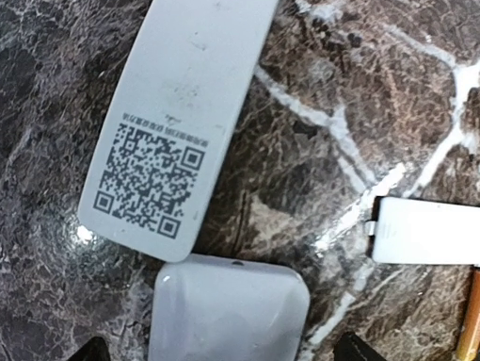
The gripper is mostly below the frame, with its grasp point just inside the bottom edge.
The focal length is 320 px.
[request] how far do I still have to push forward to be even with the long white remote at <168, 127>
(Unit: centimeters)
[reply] 2.1 cm
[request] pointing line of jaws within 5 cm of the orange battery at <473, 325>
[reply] no
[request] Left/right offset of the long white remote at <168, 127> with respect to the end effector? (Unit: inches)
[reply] 0.6 in left
